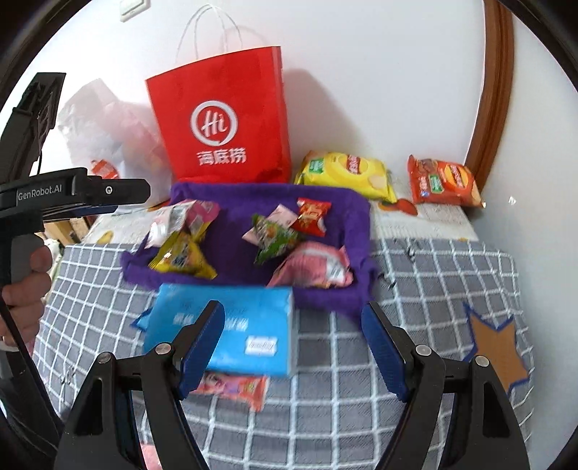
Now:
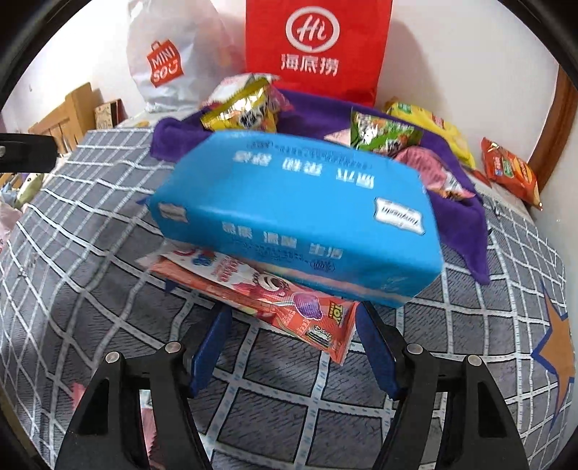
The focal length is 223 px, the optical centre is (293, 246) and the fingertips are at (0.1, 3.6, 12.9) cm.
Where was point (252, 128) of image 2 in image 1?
[182, 268]
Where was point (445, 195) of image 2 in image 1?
[328, 286]
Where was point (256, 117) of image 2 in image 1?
[183, 258]
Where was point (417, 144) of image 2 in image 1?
[306, 240]
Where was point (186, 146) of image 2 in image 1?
[146, 281]
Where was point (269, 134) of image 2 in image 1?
[191, 288]
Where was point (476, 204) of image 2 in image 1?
[360, 283]
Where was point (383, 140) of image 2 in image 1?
[277, 246]
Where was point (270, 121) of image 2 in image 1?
[194, 252]
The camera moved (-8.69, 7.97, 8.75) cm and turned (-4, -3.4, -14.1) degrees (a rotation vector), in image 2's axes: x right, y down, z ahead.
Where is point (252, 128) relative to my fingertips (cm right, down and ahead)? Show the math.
In image 1: (182, 268)
Lens distortion: too large to triangulate
Estimated depth ≈ 17.6 cm
Right of the camera ≈ -3.6 cm
Down from the camera ≈ -10.5 cm
Offset = (right, down, depth) - fingertips = (-3.6, -10.5, 17.6) - (0.1, 3.6, 12.9) = (-3.7, -14.1, 4.7) cm
Would the fingertips close on that exact spot? no
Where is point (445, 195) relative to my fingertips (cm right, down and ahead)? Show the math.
In image 1: (328, 286)
Lens distortion: too large to triangulate
Estimated depth ≈ 15.4 cm
Right of the camera ≈ 13.0 cm
Down from the camera ≈ -4.3 cm
Offset = (right, down, depth) - fingertips = (13.0, -4.3, 15.4) - (0.1, 3.6, 12.9) = (12.9, -7.9, 2.5) cm
Would the fingertips close on that exact spot? no
